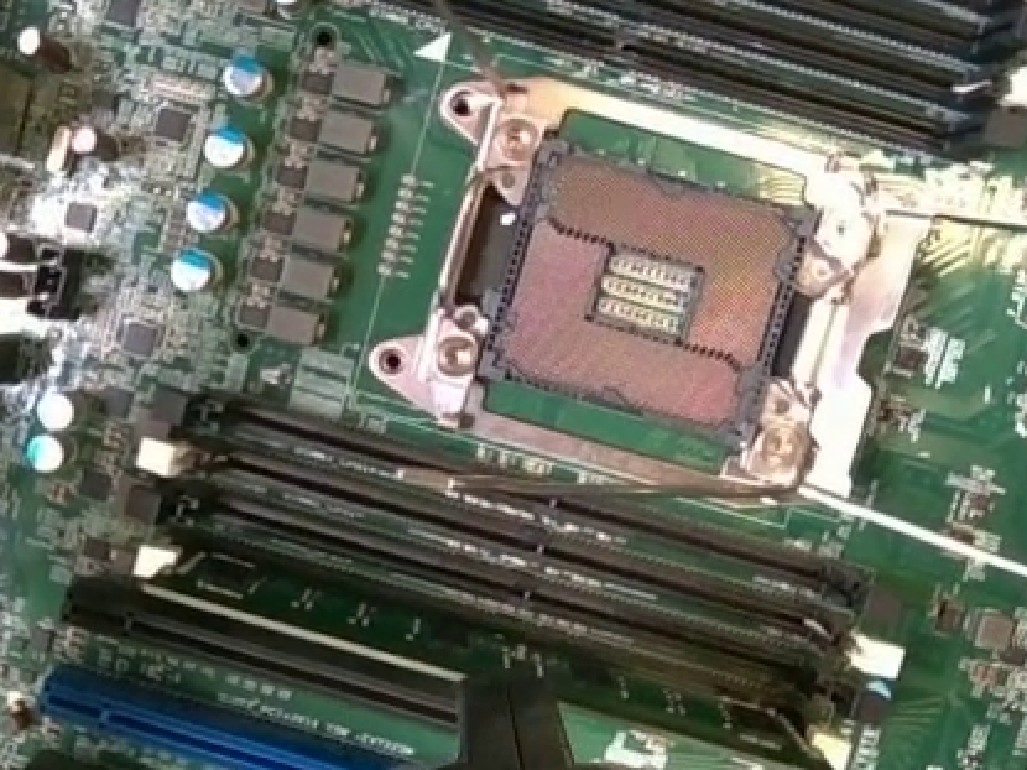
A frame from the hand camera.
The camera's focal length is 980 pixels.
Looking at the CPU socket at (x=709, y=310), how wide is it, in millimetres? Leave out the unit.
85
